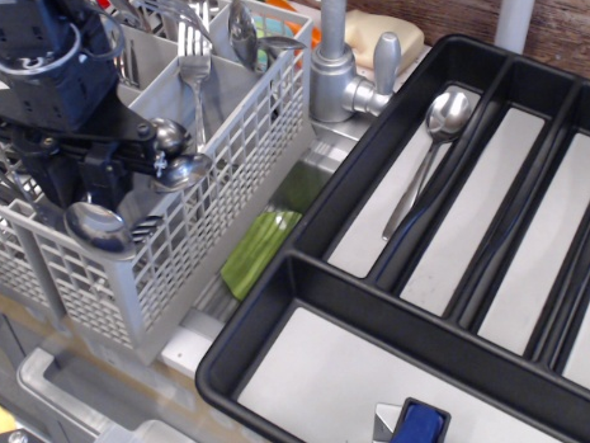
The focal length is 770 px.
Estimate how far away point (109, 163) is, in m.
0.39
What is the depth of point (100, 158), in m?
0.39
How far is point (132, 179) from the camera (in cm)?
43.0
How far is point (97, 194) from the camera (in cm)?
40.8
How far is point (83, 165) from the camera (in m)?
0.39
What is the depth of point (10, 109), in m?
0.40
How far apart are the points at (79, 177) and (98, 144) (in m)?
0.06
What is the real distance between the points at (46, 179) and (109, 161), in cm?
4.6
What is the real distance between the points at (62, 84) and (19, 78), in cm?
2.0
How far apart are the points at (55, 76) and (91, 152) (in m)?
0.05
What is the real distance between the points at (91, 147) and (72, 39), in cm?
6.4
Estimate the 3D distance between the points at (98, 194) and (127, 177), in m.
0.03
